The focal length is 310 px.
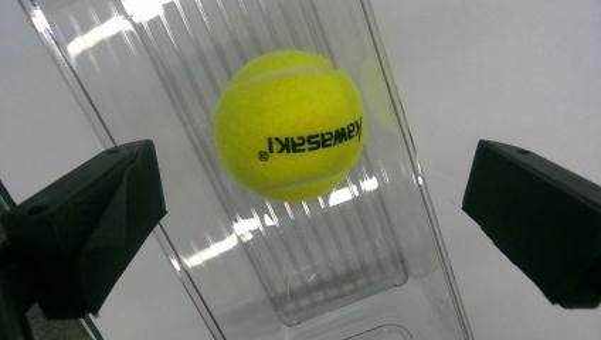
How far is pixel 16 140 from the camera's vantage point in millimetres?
170

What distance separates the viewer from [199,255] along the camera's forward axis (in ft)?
0.630

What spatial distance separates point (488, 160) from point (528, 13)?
14.5 centimetres

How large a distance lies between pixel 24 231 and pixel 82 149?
145 millimetres

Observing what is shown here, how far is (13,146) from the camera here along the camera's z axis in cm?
17.0

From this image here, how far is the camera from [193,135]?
175mm

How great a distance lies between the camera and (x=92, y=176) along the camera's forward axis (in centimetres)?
6.5

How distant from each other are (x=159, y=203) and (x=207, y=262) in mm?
118

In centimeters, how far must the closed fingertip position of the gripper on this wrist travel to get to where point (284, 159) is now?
1.2

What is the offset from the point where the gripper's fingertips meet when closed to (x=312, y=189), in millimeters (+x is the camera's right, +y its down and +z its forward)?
(0, 12, 18)

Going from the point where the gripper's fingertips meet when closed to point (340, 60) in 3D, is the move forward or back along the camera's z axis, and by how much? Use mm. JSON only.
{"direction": "forward", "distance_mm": 62}

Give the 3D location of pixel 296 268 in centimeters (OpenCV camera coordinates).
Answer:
(-0.2, 6.3, 19.8)

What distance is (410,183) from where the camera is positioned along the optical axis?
7.45 inches

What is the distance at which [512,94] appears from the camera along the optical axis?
179mm

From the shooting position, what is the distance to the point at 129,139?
0.173 m

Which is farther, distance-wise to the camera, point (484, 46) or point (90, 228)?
point (484, 46)

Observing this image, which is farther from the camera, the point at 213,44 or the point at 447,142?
the point at 447,142

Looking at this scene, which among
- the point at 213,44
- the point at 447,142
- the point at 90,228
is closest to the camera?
the point at 90,228

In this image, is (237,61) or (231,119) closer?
(231,119)

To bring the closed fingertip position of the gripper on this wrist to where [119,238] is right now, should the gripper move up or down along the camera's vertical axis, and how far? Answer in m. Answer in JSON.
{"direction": "down", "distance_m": 0.020}

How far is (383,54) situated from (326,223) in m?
0.104

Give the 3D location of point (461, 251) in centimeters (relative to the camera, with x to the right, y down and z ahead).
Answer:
(10.7, 5.4, 20.3)

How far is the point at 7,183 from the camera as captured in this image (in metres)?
0.175

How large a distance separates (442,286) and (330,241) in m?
0.086

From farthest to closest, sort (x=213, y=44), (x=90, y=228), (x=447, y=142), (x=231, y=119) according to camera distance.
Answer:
(x=447, y=142) > (x=213, y=44) > (x=231, y=119) > (x=90, y=228)

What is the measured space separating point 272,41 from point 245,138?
0.256 feet

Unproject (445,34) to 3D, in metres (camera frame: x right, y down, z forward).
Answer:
(0.080, -0.075, 0.169)
